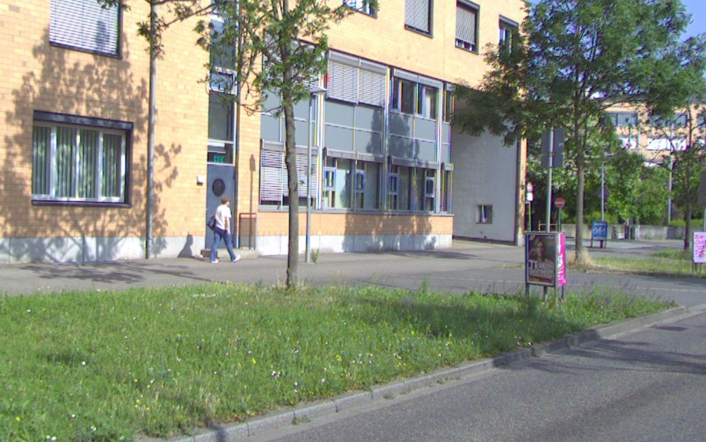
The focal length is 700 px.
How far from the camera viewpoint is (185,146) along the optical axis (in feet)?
59.7

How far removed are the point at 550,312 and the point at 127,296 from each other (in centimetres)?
613

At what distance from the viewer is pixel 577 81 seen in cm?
2096

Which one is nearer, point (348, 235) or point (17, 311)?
point (17, 311)

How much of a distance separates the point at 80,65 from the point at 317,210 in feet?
30.7

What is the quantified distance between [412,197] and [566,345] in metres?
18.1

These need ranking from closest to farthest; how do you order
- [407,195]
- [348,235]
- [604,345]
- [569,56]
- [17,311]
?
[17,311] < [604,345] < [569,56] < [348,235] < [407,195]

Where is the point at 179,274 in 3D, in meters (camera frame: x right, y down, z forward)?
(-3.51, 1.05, 13.78)

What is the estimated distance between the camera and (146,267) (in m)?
14.7

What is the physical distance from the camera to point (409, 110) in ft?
88.8

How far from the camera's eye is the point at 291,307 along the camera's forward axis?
10056mm

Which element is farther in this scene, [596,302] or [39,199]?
[39,199]

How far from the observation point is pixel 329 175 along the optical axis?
2375 cm

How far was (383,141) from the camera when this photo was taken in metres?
25.8

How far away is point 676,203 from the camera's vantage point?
76509 mm

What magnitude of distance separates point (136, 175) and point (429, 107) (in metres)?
14.8

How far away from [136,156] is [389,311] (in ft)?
30.8

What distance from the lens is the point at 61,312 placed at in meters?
8.24

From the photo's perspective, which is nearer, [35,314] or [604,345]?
[35,314]

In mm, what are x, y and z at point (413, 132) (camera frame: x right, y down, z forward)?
(2182, -3209, 27312)

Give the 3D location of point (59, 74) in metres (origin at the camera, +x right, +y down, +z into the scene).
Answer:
(-6.67, -3.23, 15.08)

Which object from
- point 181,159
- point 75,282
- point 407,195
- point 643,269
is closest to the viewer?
point 75,282

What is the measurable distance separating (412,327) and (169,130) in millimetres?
11262
